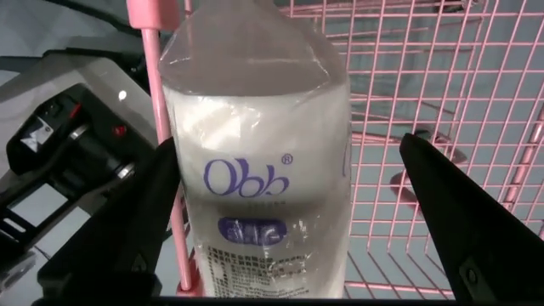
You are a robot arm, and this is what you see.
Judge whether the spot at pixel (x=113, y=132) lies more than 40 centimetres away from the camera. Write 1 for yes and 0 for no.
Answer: 1
